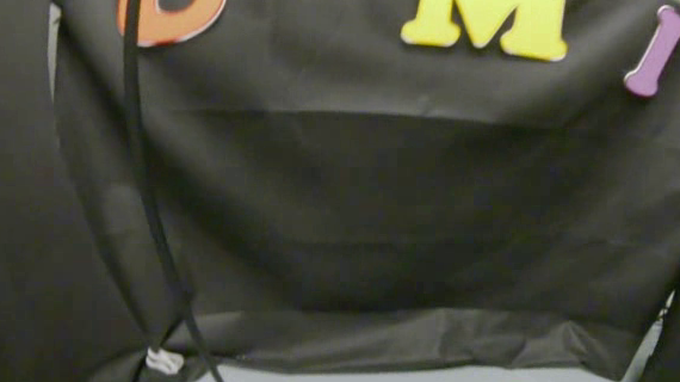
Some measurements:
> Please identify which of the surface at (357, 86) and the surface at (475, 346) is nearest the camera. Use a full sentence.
Depth-wise, of the surface at (357, 86) and the surface at (475, 346), the nearer is the surface at (357, 86).
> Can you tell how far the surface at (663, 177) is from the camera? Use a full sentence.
The camera sees the surface at (663, 177) at a depth of 656 millimeters.
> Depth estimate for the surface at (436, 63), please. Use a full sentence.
The camera sees the surface at (436, 63) at a depth of 616 millimeters.
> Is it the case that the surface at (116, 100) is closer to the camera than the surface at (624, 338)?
yep
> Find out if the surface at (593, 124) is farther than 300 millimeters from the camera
yep
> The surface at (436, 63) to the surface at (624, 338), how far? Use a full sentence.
The actual distance between the surface at (436, 63) and the surface at (624, 338) is close to 1072 millimeters.
